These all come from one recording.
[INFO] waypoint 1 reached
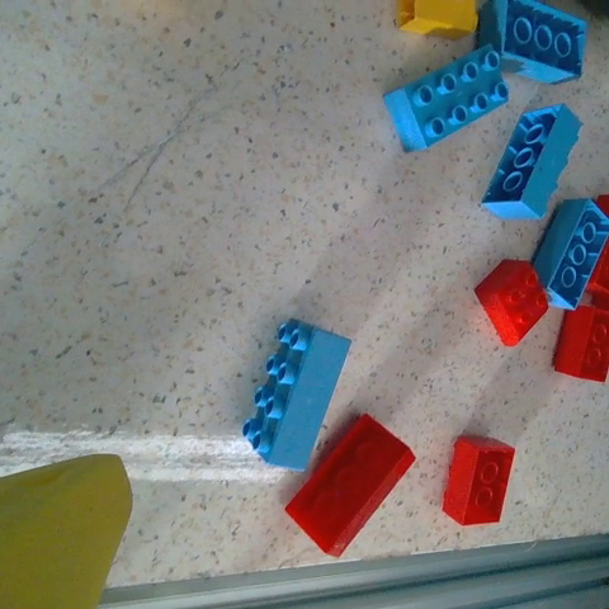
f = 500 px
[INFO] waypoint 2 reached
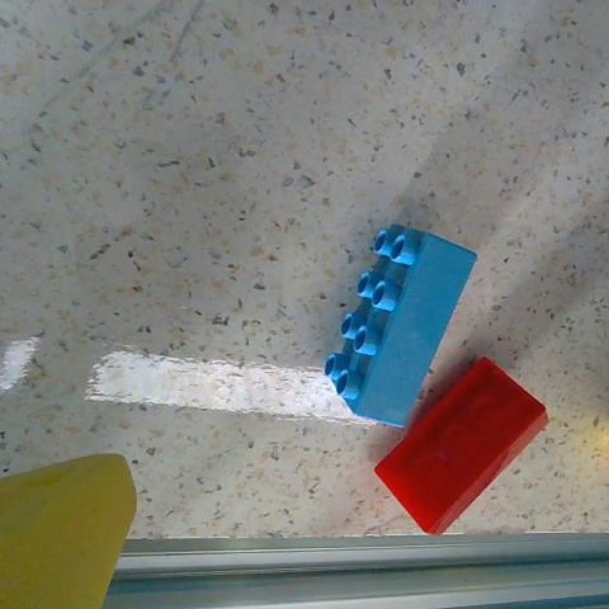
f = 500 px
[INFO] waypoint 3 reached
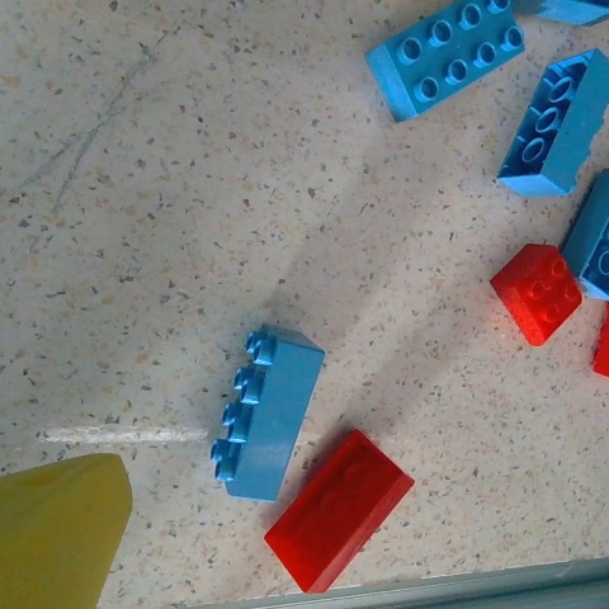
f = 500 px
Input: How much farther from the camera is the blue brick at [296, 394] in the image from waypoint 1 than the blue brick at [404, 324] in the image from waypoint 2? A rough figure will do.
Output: 2 inches.
